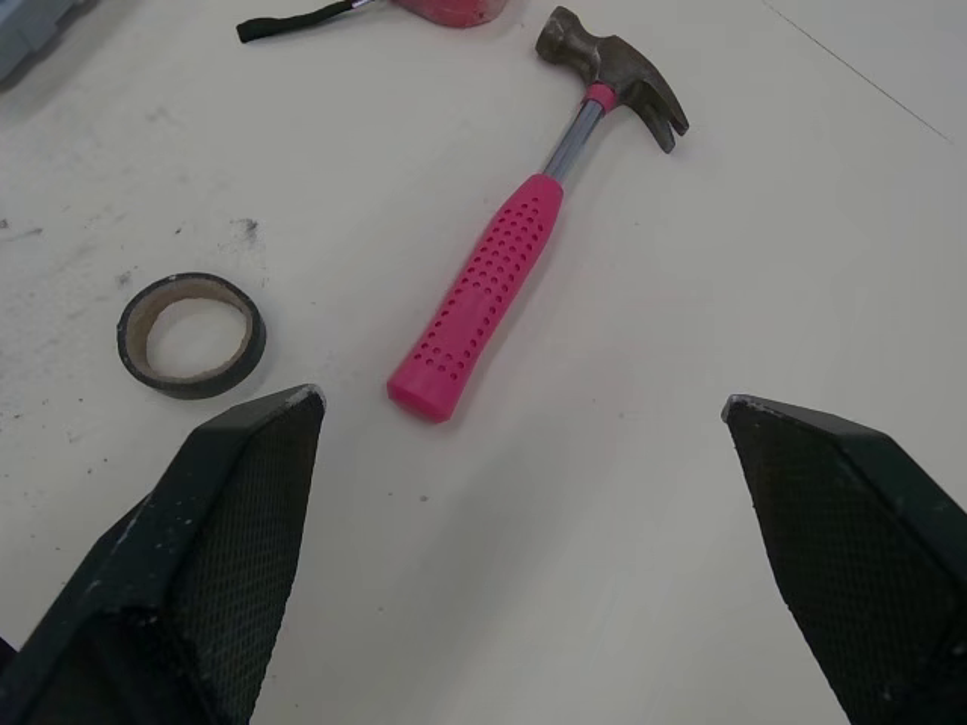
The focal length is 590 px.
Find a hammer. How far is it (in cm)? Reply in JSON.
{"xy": [428, 384], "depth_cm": 18.9}
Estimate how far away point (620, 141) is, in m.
0.241
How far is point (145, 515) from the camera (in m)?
0.061
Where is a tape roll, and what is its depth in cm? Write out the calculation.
Location: (192, 286)
Opposite edges: (143, 290), (238, 385)
Size in pixels = sqrt((238 - 143)^2 + (385 - 290)^2) = 134 px
Physical size ≈ 4.3 cm
Depth = focal length * physical size / size in pixels = 590 * 4.3 / 134 = 18.9 cm
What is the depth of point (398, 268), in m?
0.211
